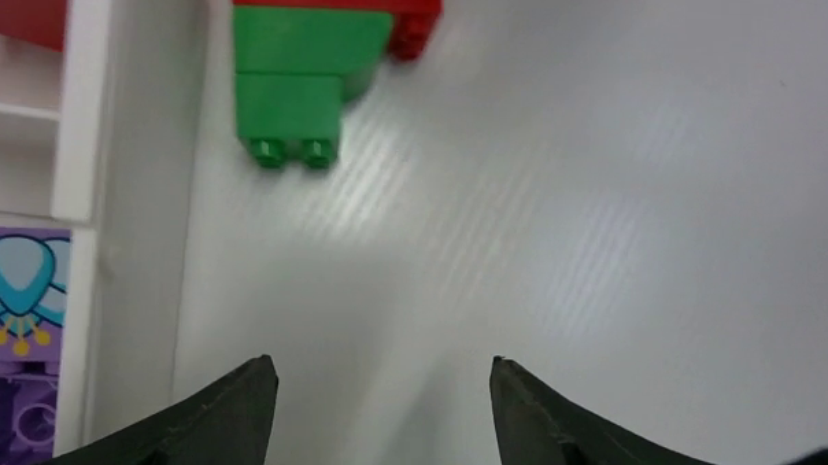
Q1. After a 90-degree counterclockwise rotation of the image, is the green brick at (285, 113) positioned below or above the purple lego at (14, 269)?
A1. Above

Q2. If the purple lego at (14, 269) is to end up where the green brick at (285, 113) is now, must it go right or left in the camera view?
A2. Right

